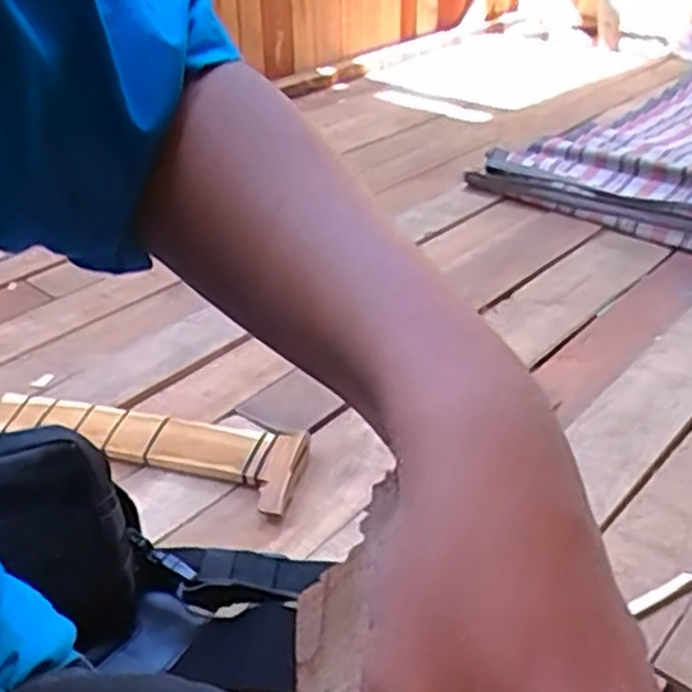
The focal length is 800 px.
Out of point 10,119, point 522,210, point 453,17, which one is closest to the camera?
point 10,119

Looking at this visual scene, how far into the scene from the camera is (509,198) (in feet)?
4.101

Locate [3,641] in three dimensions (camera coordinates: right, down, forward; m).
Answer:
(-0.161, 0.139, 0.374)

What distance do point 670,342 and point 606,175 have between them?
46.4 centimetres

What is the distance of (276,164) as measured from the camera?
0.273 m

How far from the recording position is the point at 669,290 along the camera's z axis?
1027mm

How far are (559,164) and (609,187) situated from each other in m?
0.115

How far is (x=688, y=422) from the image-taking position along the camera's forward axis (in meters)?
0.790

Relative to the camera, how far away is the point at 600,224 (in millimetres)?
1160

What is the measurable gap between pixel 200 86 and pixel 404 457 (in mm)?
158

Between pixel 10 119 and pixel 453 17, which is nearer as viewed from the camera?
pixel 10 119

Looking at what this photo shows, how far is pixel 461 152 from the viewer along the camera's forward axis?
1.431 m

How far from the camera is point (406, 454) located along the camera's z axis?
21.4 cm

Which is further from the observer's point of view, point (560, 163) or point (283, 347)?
point (560, 163)

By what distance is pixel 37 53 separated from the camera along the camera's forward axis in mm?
244

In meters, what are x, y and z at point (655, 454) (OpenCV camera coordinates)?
(0.286, 0.101, 0.745)

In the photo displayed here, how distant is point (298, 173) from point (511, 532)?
0.143 m

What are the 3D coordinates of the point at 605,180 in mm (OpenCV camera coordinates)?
(415, -264, 1290)

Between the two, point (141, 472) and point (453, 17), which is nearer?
point (141, 472)

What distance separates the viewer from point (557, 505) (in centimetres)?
20.0

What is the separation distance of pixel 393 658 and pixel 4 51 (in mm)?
202

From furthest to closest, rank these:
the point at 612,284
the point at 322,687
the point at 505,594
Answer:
the point at 612,284
the point at 322,687
the point at 505,594

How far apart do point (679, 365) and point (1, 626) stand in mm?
728
